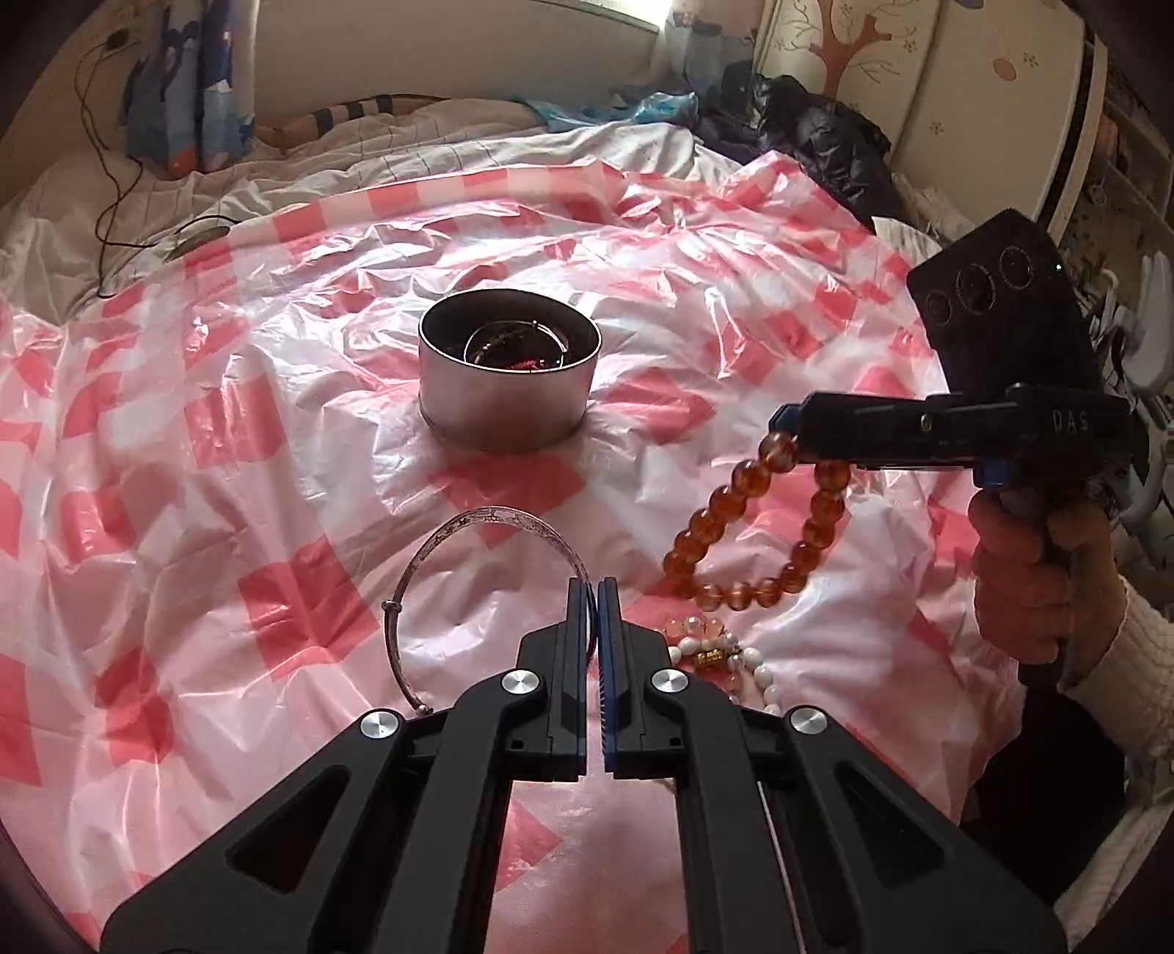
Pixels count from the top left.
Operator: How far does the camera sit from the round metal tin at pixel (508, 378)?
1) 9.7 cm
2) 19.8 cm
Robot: 2)
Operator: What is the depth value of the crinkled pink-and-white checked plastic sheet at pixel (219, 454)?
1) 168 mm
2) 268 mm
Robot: 1)
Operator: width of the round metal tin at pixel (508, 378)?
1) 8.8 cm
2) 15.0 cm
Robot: 1)
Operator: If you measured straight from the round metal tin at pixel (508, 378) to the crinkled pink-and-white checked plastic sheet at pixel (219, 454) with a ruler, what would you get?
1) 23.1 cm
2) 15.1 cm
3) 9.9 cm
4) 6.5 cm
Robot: 2)
